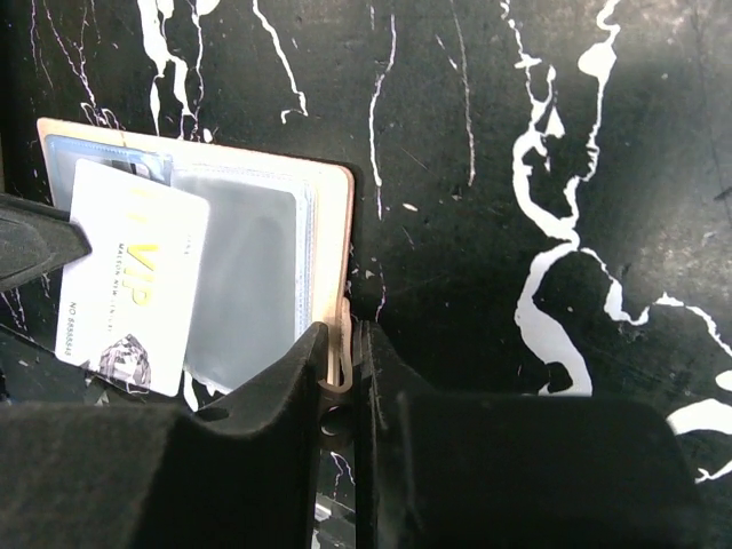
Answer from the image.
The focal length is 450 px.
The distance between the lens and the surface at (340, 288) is 5.8 in.
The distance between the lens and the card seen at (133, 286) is 6.8 in.
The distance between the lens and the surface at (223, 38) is 5.6 in.
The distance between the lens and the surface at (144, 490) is 1.1 in.
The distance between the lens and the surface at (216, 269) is 6.6 in.
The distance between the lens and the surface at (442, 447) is 1.2 in.
